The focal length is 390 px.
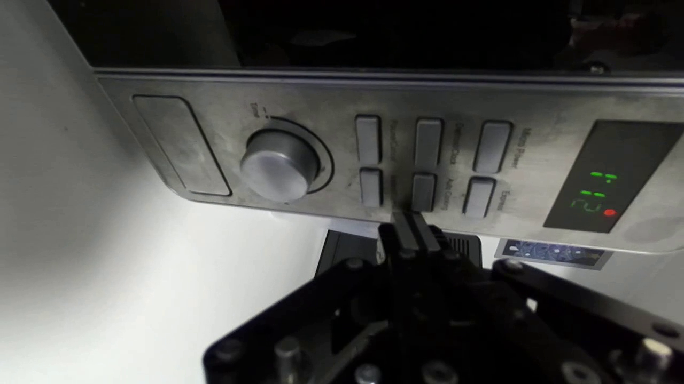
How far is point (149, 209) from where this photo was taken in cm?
20.6

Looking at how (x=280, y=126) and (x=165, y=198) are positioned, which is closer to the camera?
(x=280, y=126)

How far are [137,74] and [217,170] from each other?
0.050 meters

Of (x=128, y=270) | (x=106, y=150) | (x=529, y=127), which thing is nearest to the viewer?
(x=529, y=127)

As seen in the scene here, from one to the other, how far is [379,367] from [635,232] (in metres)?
0.123

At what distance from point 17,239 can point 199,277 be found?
125 millimetres

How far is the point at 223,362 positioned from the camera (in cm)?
8.4

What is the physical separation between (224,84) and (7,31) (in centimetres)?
7.2

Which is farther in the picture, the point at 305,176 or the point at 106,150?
the point at 106,150

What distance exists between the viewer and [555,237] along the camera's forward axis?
0.159m

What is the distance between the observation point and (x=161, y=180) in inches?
8.35

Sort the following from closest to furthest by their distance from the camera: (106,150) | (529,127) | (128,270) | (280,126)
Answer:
1. (529,127)
2. (280,126)
3. (106,150)
4. (128,270)

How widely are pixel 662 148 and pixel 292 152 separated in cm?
11.9

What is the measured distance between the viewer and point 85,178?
0.549 ft

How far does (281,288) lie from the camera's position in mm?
408

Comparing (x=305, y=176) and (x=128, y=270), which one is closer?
(x=305, y=176)

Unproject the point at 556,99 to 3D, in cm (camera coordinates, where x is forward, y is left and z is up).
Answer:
(11.4, -6.2, 2.8)

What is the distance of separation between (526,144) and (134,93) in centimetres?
14.4

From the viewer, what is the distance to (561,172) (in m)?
0.133

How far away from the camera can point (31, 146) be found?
0.144 m

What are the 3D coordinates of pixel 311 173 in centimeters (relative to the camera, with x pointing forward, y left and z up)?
(15.5, 1.3, 0.8)

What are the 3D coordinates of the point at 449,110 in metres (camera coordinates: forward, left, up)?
(0.125, -0.034, 0.027)

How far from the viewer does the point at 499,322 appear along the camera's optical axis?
0.292 ft
